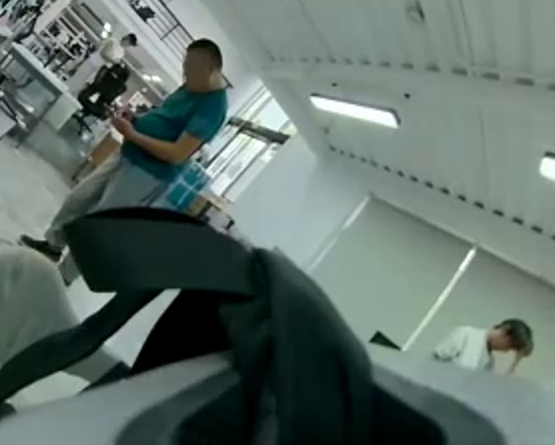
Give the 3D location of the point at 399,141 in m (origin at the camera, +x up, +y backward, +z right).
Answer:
(0.964, -3.392, 1.471)

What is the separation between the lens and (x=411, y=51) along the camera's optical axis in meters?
2.072

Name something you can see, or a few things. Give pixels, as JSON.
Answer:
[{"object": "black strap", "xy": [305, 425]}]

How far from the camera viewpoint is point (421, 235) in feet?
12.347

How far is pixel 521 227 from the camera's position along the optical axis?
2.870 m

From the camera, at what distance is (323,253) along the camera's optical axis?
4.387 meters

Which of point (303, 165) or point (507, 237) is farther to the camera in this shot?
point (303, 165)

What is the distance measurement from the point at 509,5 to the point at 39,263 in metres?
2.316

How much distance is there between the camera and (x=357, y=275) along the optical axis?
3.991 meters

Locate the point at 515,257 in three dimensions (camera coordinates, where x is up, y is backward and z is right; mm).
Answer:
(-436, -2816, 2610)

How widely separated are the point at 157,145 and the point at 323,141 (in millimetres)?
3929

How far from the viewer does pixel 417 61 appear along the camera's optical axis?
2117 millimetres

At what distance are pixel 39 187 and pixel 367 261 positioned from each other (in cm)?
385.2

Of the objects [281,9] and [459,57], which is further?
[281,9]

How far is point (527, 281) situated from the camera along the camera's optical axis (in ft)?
9.175

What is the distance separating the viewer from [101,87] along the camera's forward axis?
3823mm

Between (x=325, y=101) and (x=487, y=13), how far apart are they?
1864 millimetres

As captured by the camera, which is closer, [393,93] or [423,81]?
[423,81]
